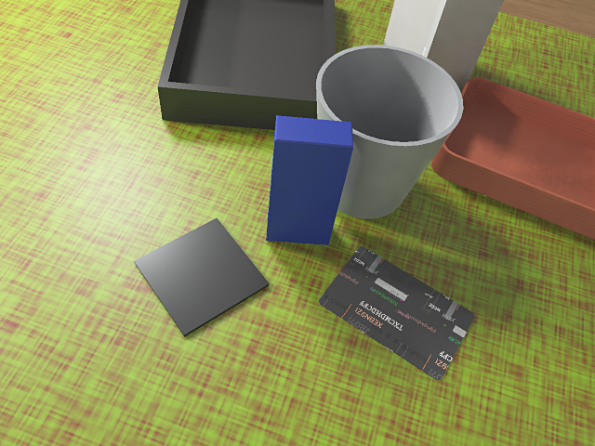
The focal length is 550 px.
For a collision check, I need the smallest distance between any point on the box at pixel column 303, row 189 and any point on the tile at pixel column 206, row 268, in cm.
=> 2
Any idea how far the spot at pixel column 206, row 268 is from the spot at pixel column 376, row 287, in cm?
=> 11
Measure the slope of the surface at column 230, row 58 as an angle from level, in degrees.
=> 0
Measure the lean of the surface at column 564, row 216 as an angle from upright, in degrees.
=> 0
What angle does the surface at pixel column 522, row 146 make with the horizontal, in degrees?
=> 0
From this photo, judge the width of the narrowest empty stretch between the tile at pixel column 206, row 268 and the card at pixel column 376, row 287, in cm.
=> 3
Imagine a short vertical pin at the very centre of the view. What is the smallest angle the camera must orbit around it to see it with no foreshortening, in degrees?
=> 54
